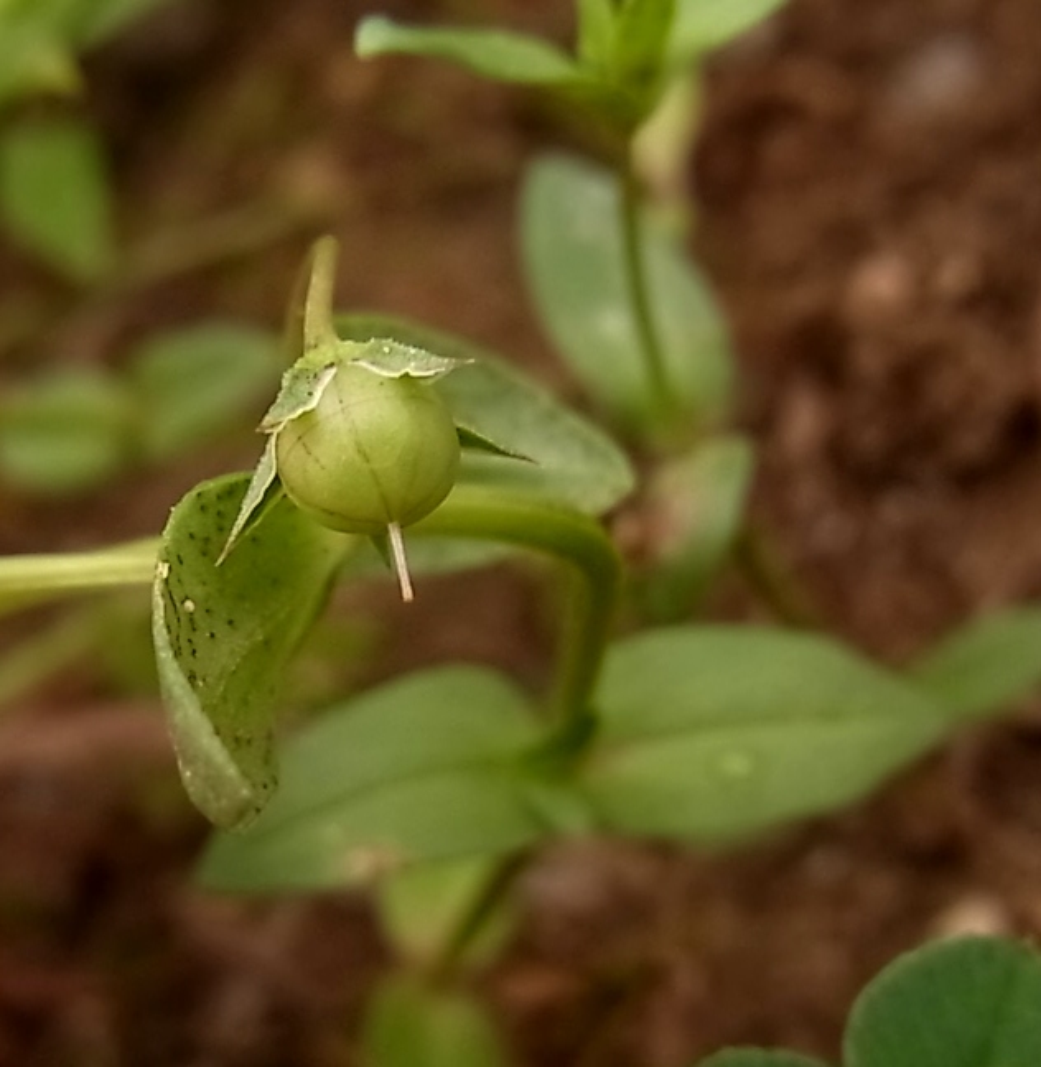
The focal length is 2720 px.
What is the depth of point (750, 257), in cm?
11.4
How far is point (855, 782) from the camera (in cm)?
8.4
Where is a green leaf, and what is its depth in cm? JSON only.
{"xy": [745, 731], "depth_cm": 8.6}
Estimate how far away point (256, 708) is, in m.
0.071
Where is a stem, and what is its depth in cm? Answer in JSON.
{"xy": [639, 287], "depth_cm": 8.9}
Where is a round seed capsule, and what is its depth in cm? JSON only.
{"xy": [369, 453], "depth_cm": 6.5}
